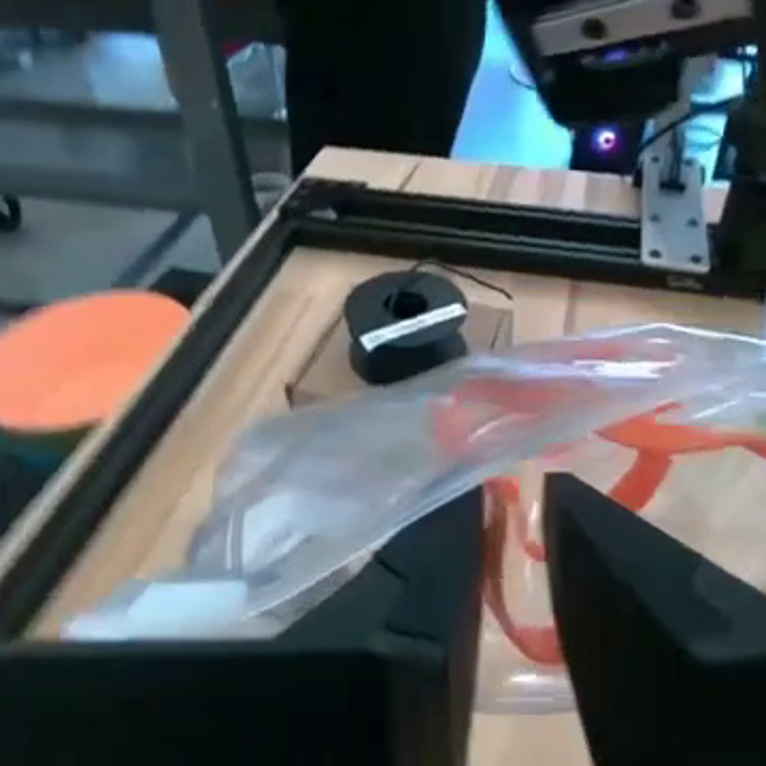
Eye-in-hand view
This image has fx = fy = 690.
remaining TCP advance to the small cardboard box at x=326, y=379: 26.4 centimetres.
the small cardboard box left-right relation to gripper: Left.
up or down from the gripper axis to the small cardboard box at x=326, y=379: Down.
